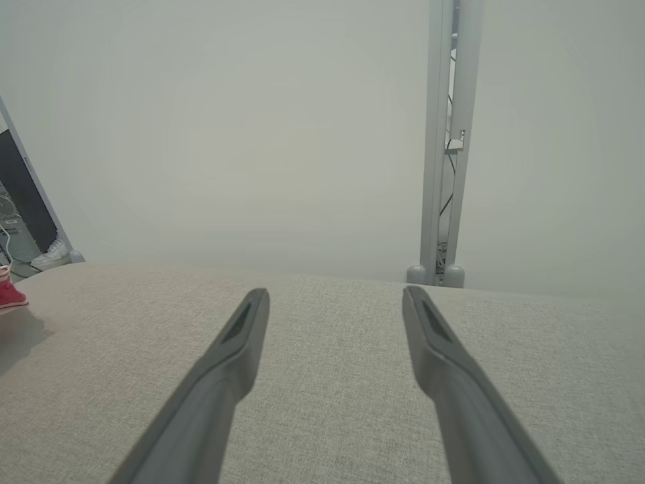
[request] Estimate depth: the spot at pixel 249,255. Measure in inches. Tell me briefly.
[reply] Maybe 32.0 in.
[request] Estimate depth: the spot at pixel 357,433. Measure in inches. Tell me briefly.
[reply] Maybe 8.6 in.
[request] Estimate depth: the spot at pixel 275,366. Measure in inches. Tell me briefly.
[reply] Maybe 11.3 in.
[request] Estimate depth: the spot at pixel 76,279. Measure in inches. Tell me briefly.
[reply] Maybe 20.5 in.
